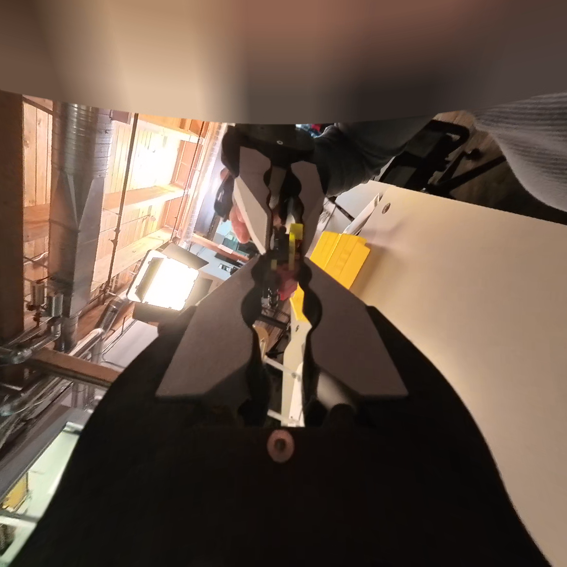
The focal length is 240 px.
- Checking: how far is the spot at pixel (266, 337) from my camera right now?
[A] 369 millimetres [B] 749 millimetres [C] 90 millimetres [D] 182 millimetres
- [B] 749 millimetres
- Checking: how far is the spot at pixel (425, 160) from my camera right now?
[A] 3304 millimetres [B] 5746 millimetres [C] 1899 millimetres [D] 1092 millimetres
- [D] 1092 millimetres
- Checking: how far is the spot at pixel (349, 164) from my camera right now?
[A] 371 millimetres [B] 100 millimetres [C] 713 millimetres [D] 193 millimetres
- [A] 371 millimetres
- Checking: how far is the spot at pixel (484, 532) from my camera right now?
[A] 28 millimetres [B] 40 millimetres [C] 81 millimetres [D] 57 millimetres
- [B] 40 millimetres
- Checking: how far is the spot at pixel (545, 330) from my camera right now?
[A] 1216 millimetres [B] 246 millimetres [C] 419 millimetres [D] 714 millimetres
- [B] 246 millimetres
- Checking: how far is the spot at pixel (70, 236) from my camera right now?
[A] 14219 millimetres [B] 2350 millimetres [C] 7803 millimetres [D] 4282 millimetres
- [B] 2350 millimetres
